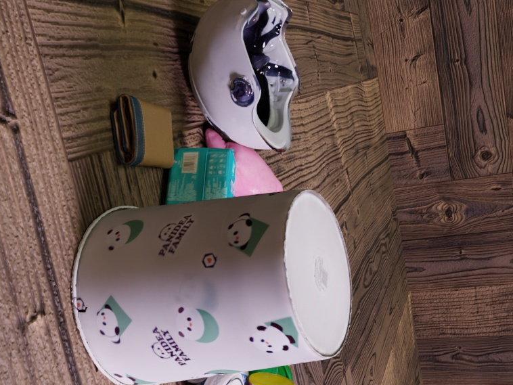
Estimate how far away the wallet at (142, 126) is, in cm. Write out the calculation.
Edge pixels: (128, 94), (128, 166)
Real size ≈ 9.5 cm
Size in the image = 166 − 94 = 72 px
Focal length ≈ 620 px
Depth = focal length × real size / size in the image = 620 × 9.5 / 72 = 81.8 cm
